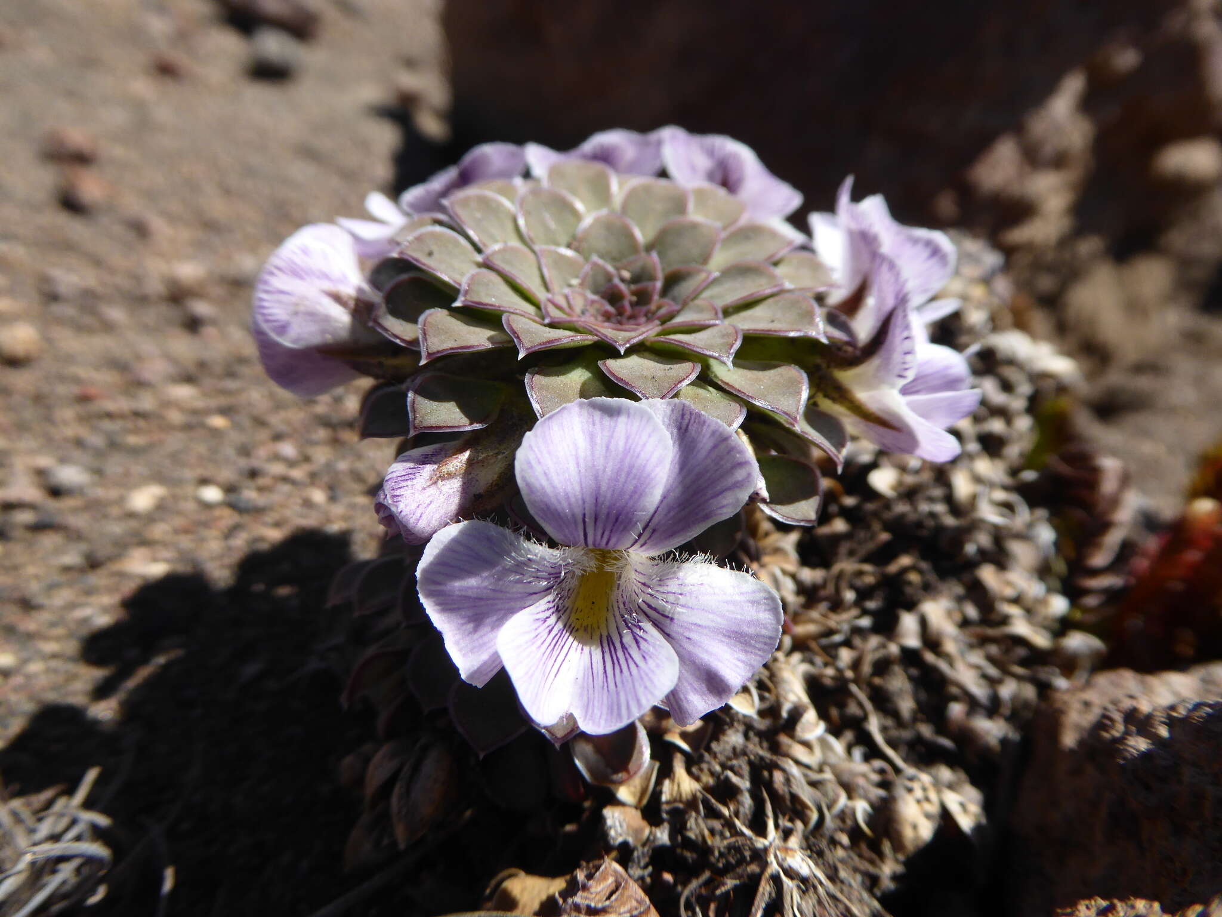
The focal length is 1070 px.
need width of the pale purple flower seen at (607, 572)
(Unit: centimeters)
1.8
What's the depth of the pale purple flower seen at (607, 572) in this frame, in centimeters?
6.1
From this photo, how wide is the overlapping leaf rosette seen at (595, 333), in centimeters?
4.3
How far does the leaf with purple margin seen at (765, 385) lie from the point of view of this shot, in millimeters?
64
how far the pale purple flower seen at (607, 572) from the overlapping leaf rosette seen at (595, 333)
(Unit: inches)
0.6
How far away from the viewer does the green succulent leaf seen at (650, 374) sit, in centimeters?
6.2
